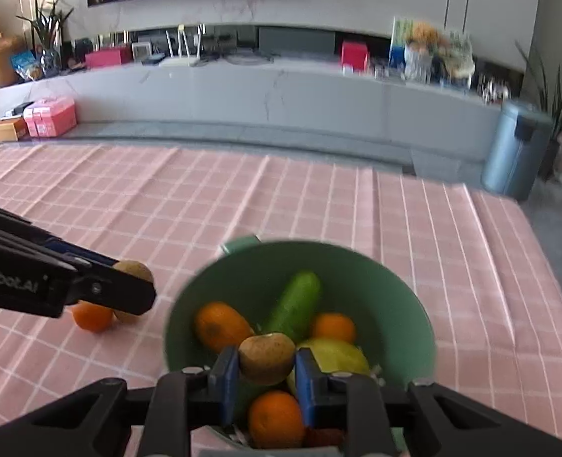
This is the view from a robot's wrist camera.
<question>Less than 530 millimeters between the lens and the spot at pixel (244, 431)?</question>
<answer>yes</answer>
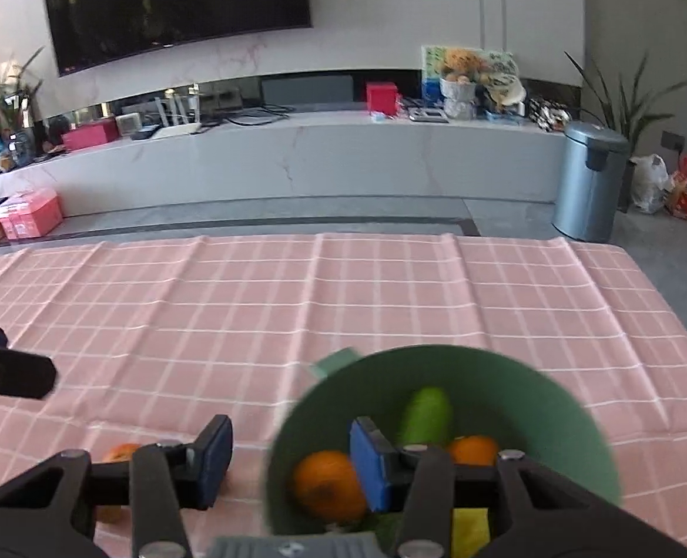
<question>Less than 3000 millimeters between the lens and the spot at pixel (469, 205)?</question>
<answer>yes</answer>
